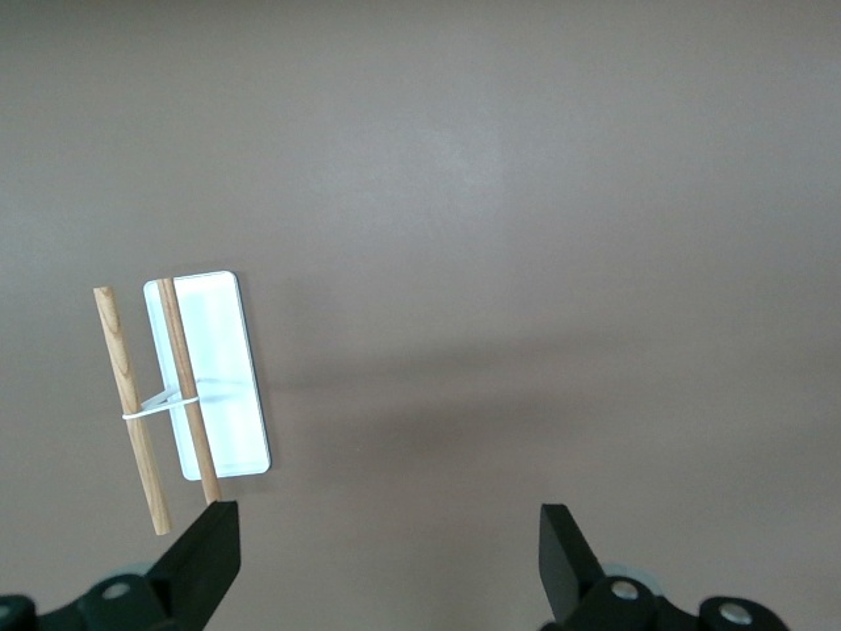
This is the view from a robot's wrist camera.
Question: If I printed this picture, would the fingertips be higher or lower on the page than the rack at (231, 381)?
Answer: lower

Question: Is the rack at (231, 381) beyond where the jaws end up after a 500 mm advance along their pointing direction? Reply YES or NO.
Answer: NO

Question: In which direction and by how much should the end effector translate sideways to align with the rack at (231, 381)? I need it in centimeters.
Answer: 19 cm to the left

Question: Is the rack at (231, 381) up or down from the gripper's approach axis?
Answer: down

